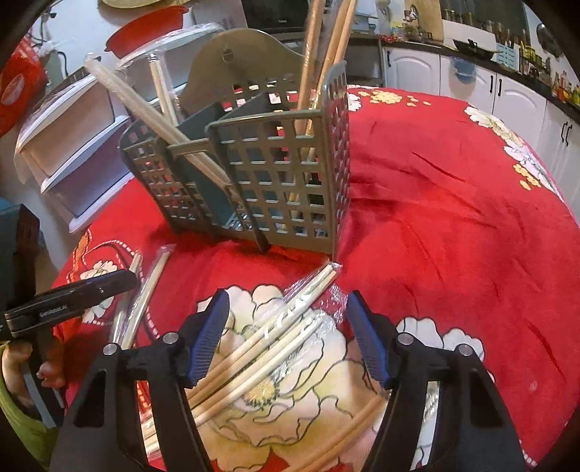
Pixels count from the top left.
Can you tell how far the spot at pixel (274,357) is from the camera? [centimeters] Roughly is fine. About 12 cm
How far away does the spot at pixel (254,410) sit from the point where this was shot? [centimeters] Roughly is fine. About 10 cm
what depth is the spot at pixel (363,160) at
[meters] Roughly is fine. About 0.21 m
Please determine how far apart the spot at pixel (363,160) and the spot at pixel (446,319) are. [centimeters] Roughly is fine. About 17 cm
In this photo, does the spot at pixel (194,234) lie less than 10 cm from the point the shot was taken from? Nope
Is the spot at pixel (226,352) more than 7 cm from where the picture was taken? Yep
